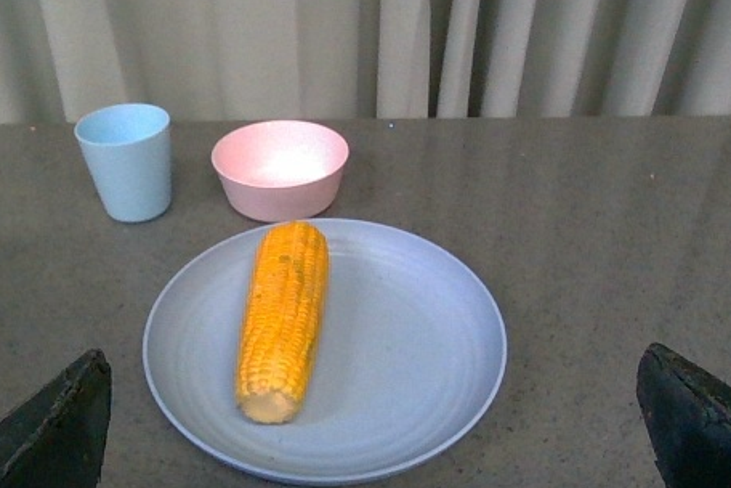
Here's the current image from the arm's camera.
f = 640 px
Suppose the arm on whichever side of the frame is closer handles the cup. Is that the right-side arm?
no
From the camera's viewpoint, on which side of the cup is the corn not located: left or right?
left
